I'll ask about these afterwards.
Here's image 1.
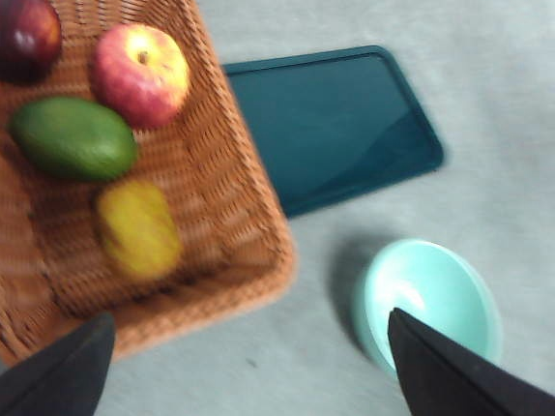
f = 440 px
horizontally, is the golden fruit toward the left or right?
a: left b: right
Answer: a
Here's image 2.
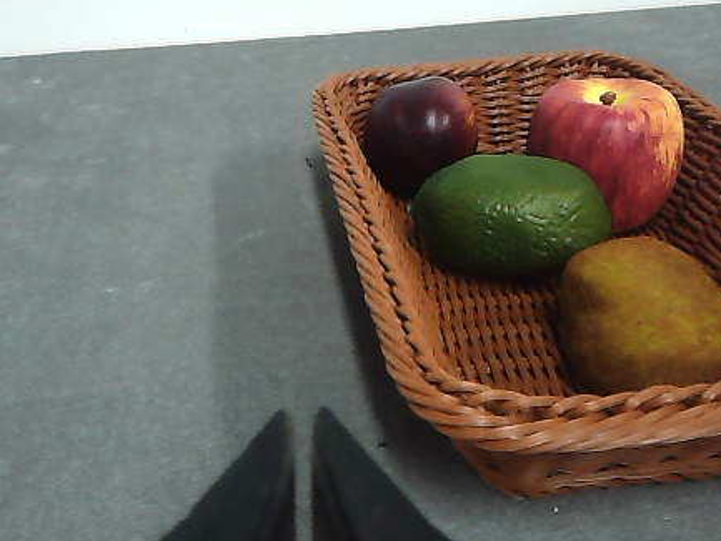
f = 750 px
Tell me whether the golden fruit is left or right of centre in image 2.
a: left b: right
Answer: b
